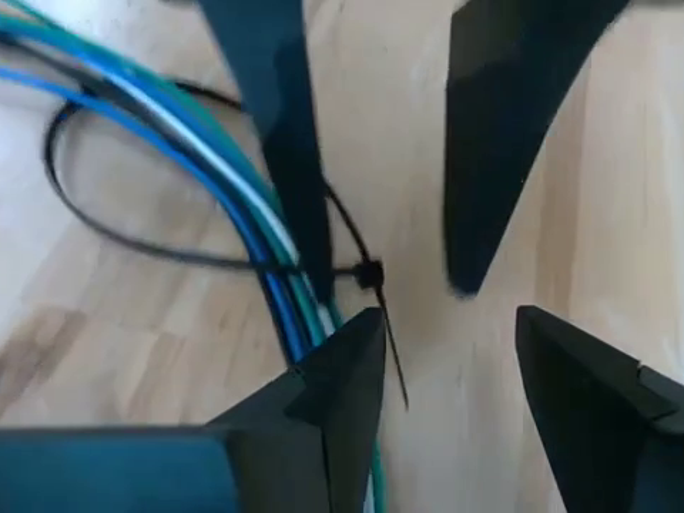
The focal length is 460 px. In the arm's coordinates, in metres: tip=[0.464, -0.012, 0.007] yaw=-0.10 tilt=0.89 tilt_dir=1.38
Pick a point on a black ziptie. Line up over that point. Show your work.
Black ziptie: pixel (369, 274)
Going straight down, the gripper lands at: (439, 354)
Error right in the image ~ -0.019 m
Error up in the image ~ 0.022 m
Image right, in the arm's axes = (cos(yaw), sin(yaw)) = (cos(-0.10), sin(-0.10)) = (0.995, -0.100)
Image up, in the arm's axes = (-sin(yaw), cos(yaw)) = (0.100, 0.995)
Move = error right * image right + error up * image up = -0.019 * (0.995, -0.100) + 0.022 * (0.100, 0.995) = (-0.017, 0.024) m
Target = tip + move = (0.464, -0.012) + (-0.017, 0.024) = (0.447, 0.012) m
Distance to move = sqrt((-0.017)**2 + 0.024**2) = 0.029 m
Lined up before the move (within 0.02 m)? 0.029 >= 0.02, so no
